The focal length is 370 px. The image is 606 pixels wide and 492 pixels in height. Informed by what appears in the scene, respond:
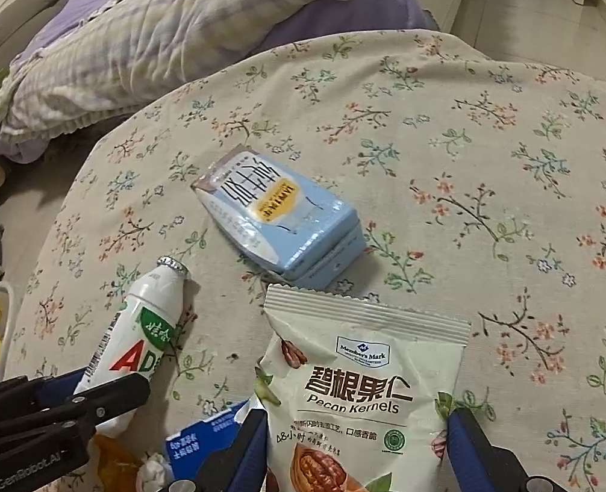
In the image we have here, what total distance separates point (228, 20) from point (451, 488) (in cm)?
50.4

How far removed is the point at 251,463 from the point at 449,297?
0.144 metres

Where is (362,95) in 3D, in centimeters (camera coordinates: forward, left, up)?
(30.2, -4.7, 13.3)

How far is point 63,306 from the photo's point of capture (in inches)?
10.91

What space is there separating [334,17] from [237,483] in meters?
0.454

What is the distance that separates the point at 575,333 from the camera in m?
0.158

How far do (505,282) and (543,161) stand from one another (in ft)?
0.375

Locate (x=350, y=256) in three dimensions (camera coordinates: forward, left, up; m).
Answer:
(0.205, -0.026, -0.006)

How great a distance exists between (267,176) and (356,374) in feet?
0.472

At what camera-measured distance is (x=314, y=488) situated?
0.295 feet

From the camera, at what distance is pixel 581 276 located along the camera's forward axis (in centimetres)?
17.5

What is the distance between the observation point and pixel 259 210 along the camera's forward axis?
0.700 ft

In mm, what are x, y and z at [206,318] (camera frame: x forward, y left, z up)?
(223, 61, -43)

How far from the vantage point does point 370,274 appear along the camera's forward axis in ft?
0.680

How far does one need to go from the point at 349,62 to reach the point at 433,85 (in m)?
0.083

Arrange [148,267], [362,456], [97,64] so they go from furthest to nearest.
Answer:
[97,64] > [148,267] > [362,456]

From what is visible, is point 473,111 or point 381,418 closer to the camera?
point 381,418

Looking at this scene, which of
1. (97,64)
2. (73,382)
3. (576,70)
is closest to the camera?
(73,382)

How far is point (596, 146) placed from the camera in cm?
22.5

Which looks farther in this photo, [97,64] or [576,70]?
[576,70]

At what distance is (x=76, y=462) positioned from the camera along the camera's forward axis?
0.367 feet

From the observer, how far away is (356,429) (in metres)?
0.101
